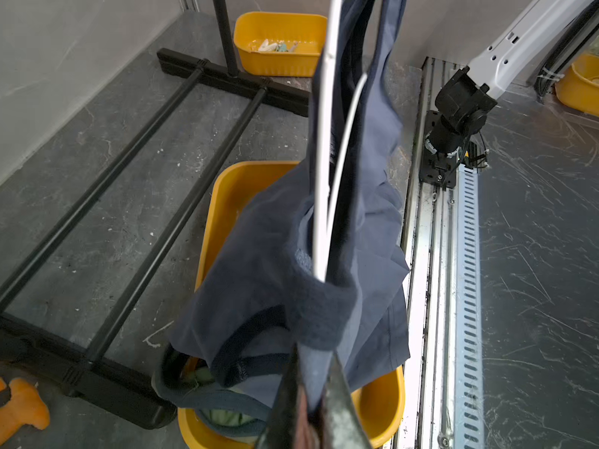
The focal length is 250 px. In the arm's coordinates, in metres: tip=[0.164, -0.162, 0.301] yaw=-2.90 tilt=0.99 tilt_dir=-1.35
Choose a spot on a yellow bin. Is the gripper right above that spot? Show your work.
Yellow bin: pixel (377, 399)
Going straight down, the gripper lands at: (307, 366)
Offset right in the image ≈ 0.086 m
Offset up in the image ≈ -0.034 m
Image right, in the arm's axes = (cos(yaw), sin(yaw)) = (cos(-2.90), sin(-2.90)) = (-0.971, -0.239)
Image up, in the arm's axes = (-sin(yaw), cos(yaw)) = (0.239, -0.971)
Move = offset right × image right + offset up × image up = 0.086 × (-0.971, -0.239) + (-0.034) × (0.239, -0.971) = (-0.092, 0.012) m
Goal = tip + move = (0.164, -0.162) + (-0.092, 0.012) = (0.072, -0.150) m
Length of the move = √((-0.092)² + 0.012²) = 0.093 m
Lined up (within 0.02 m)? 0.093 ≥ 0.02, so no
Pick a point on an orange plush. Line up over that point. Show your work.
Orange plush: pixel (15, 414)
Going straight down, the gripper lands at: (307, 366)
Offset right in the image ≈ -0.330 m
Offset up in the image ≈ -0.043 m
Image right, in the arm's axes = (cos(yaw), sin(yaw)) = (cos(-2.90), sin(-2.90)) = (-0.971, -0.239)
Image up, in the arm's axes = (-sin(yaw), cos(yaw)) = (0.239, -0.971)
Move = offset right × image right + offset up × image up = -0.330 × (-0.971, -0.239) + (-0.043) × (0.239, -0.971) = (0.310, 0.121) m
Goal = tip + move = (0.164, -0.162) + (0.310, 0.121) = (0.474, -0.041) m
Length of the move = √(0.310² + 0.121²) = 0.333 m
Lined up before the move (within 0.02 m)? 0.333 ≥ 0.02, so no
